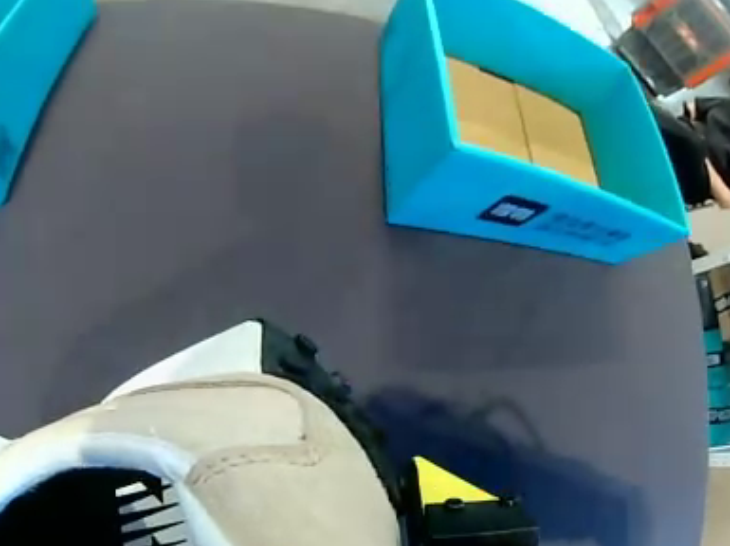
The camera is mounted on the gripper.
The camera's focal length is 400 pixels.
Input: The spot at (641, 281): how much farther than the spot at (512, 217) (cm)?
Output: 14.9 cm.
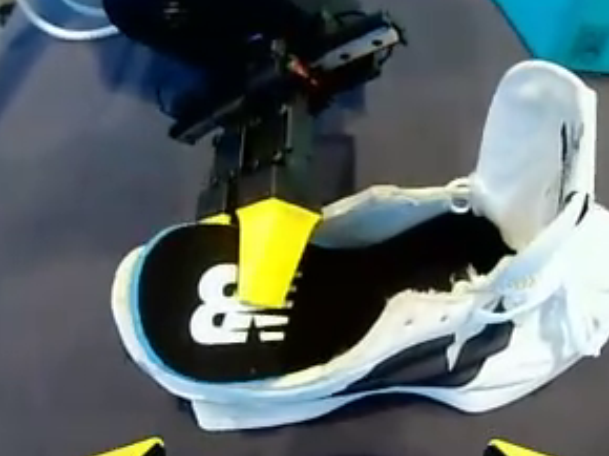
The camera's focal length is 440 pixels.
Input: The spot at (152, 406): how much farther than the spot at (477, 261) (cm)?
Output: 6.3 cm.
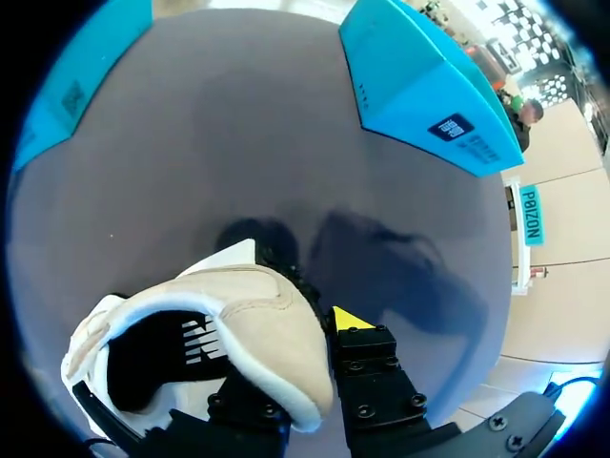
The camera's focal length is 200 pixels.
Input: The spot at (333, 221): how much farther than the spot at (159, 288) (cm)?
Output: 12.6 cm.
